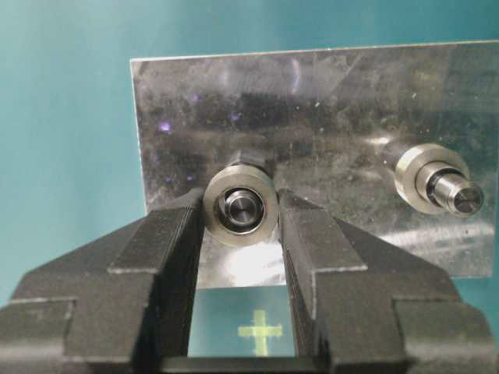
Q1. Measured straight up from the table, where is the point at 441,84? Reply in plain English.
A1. It's 1.0 in up.

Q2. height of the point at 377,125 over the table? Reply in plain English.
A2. It's 1.0 in up.

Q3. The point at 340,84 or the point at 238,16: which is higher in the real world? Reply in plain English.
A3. It's the point at 340,84.

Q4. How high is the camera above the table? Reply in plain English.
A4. It's 9.1 in up.

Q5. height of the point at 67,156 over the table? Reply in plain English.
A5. It's 0.0 in up.

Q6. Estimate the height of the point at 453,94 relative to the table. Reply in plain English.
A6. Its height is 1.0 in.

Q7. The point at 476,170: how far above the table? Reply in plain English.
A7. Its height is 1.0 in.

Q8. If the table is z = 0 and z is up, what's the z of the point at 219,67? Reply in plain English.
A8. It's 1.0 in up.

